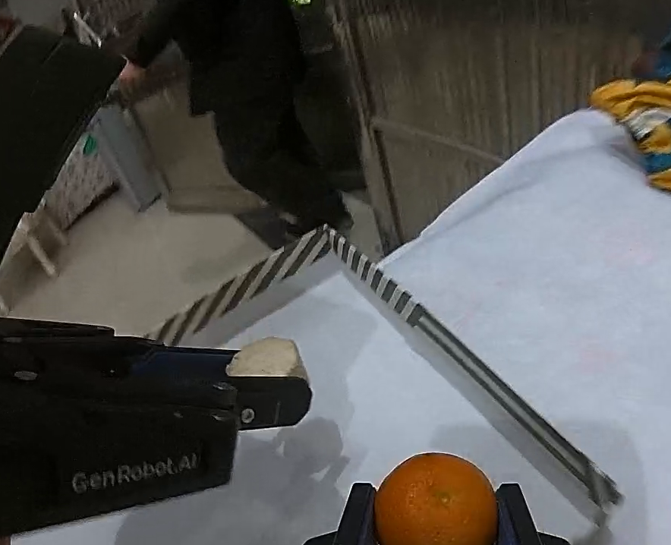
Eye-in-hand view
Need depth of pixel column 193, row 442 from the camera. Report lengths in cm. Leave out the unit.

9.9

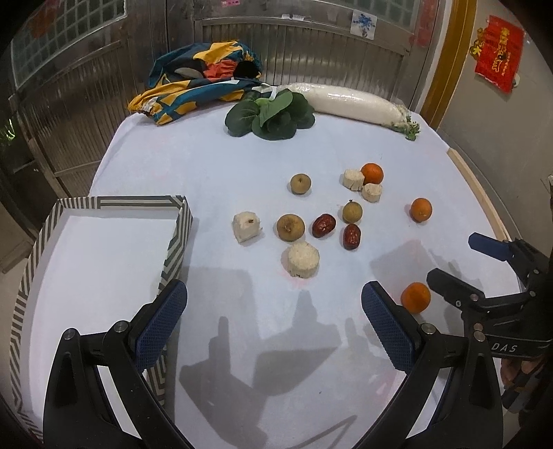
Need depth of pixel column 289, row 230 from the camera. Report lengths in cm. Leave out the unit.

20.2

